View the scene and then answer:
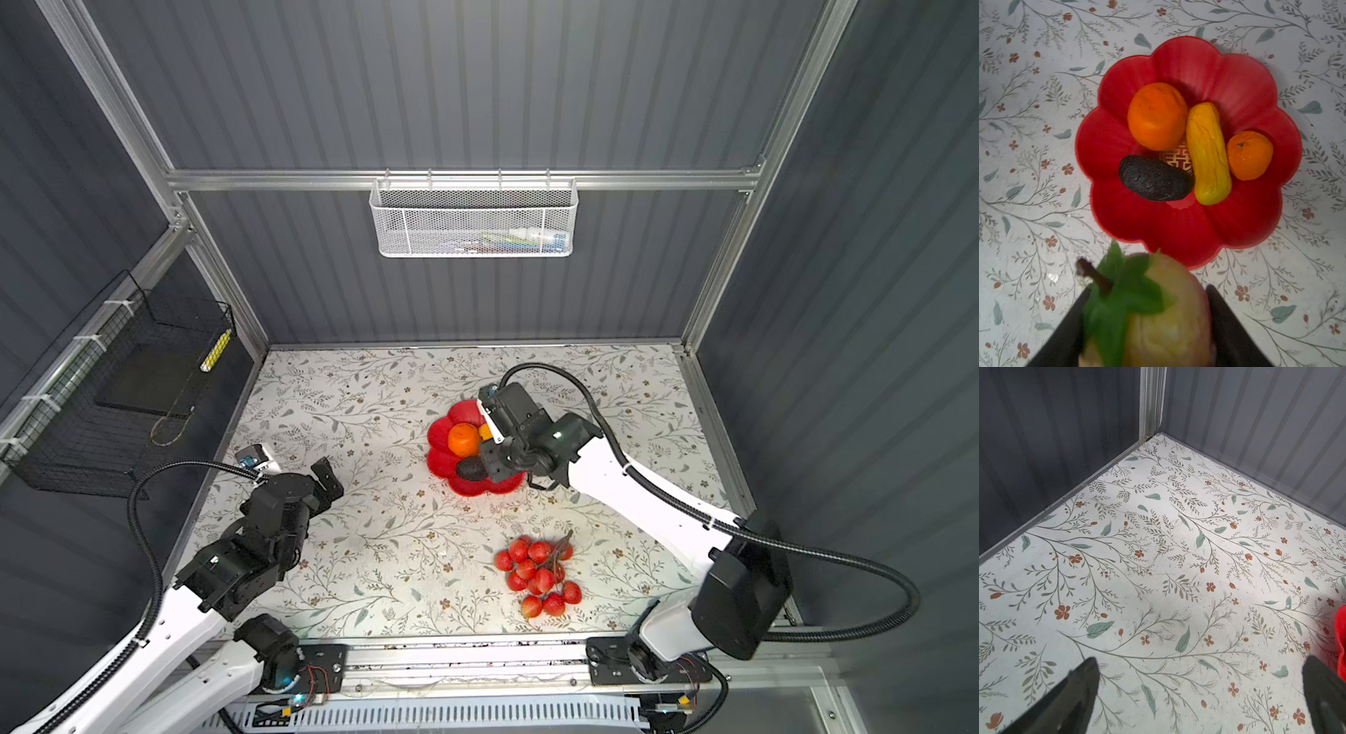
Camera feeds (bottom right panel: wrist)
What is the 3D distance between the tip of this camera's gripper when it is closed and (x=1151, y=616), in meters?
0.209

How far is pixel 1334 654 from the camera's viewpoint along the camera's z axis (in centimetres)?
28.3

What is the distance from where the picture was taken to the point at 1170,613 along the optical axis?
301 millimetres

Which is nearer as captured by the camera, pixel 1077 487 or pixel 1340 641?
pixel 1340 641

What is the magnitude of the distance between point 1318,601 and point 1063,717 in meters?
0.410

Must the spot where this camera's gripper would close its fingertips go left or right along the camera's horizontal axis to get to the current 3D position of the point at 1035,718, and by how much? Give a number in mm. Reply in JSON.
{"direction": "left", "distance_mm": 54}

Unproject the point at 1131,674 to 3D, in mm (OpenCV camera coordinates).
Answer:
(-34, 138, 258)

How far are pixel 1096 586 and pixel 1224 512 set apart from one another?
28.3 cm

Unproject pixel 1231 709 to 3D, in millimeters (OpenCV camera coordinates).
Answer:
(85, 182, 241)

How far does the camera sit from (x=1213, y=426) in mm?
525

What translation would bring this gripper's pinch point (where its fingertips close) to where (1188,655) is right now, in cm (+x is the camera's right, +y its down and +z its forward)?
(1.9, 8.0, 17.9)

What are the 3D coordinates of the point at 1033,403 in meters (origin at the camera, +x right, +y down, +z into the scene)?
(-0.179, -0.198, 0.335)

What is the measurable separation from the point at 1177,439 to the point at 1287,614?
0.523 meters

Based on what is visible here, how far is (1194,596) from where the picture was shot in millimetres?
318

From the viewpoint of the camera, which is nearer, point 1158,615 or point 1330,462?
point 1158,615

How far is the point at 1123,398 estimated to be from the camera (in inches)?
19.21

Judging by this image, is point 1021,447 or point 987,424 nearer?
point 987,424

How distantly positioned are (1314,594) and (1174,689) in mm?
294

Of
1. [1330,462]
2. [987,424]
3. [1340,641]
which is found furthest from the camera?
[1330,462]

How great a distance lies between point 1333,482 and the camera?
44.4cm

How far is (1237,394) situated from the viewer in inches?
17.68

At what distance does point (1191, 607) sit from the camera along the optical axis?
12.15 inches

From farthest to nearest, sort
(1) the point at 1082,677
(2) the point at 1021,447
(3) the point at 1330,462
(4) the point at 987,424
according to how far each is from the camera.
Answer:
(3) the point at 1330,462 > (2) the point at 1021,447 > (4) the point at 987,424 > (1) the point at 1082,677

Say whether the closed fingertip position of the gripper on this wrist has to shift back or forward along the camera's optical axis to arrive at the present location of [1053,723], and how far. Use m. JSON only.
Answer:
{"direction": "back", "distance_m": 0.019}

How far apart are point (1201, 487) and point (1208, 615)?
0.278 m

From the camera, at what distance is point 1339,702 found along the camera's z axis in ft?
0.198

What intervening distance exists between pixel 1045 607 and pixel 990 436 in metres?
0.218
